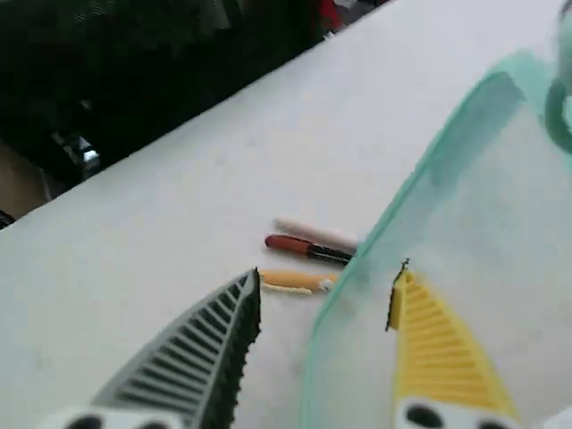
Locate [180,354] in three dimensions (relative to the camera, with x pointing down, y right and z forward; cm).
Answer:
(3.1, -2.4, 9.1)

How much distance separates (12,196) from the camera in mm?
1033

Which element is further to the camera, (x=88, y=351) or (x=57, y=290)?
(x=57, y=290)

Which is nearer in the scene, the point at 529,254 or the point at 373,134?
the point at 529,254

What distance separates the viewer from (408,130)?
36.8 cm

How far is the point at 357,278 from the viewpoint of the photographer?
294 mm

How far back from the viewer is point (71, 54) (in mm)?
498

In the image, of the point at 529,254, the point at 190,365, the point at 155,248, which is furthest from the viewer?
the point at 155,248

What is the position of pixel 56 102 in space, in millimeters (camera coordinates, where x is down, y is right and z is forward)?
(-151, -309, 545)

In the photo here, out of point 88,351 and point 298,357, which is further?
point 88,351

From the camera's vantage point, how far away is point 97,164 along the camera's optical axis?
26.12 inches

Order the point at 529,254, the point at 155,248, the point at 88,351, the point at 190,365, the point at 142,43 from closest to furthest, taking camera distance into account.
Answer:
the point at 190,365 < the point at 529,254 < the point at 88,351 < the point at 155,248 < the point at 142,43

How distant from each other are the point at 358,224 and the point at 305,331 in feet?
0.311

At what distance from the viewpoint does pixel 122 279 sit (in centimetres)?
35.9

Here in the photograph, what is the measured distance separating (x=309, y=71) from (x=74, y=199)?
0.298 metres

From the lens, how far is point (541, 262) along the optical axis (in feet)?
0.872

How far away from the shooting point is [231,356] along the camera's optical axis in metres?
0.094

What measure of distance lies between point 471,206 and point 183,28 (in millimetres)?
434

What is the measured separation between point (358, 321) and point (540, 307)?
0.365 feet

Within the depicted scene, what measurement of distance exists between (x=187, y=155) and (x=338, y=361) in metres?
0.274

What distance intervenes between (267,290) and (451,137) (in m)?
0.201

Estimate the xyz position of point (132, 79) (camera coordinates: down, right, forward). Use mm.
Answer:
(-186, -211, 556)

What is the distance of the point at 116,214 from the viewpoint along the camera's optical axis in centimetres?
41.3
